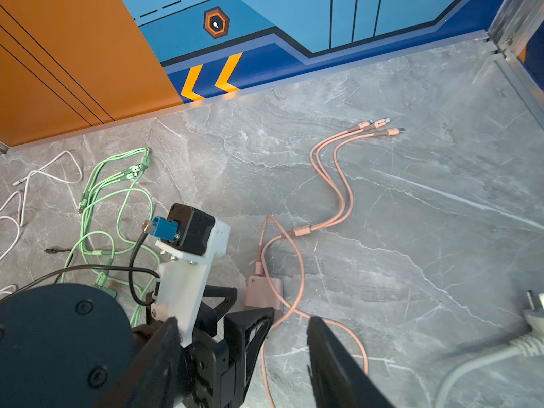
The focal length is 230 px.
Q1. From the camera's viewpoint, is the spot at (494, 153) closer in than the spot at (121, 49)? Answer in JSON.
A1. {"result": true}

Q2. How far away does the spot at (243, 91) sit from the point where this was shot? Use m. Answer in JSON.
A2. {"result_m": 0.469}

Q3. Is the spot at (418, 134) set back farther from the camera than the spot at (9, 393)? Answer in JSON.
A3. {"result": true}

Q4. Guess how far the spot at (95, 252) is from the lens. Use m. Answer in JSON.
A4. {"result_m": 0.345}

